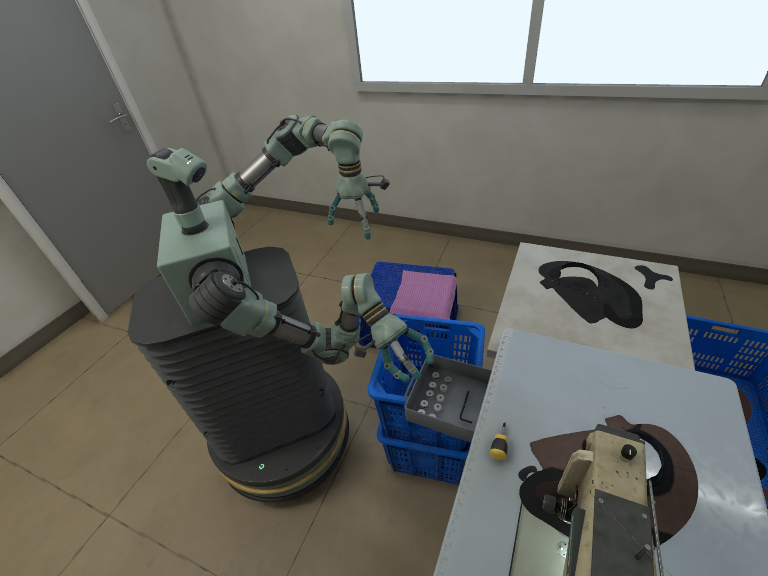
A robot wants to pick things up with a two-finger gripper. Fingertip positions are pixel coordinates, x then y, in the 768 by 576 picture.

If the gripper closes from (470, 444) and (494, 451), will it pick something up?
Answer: No

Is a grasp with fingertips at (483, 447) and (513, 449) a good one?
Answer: Yes

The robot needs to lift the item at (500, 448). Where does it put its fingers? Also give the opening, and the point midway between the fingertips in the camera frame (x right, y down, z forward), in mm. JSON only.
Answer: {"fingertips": [[486, 445], [511, 452]], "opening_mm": 53, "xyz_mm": [253, 356, 872]}

